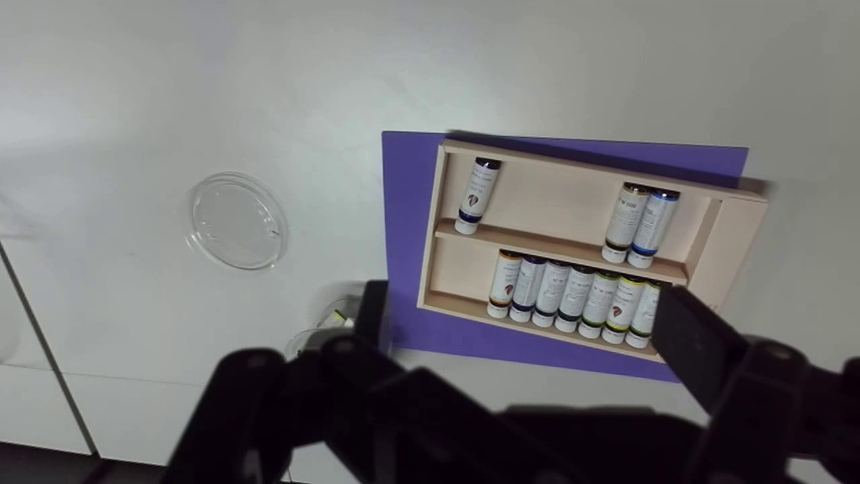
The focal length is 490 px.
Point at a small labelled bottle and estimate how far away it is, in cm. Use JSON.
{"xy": [485, 169], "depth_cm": 45.0}
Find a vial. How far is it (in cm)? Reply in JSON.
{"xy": [631, 200], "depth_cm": 43.6}
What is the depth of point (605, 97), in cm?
42.9
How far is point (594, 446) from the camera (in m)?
0.087
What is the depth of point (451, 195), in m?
0.489
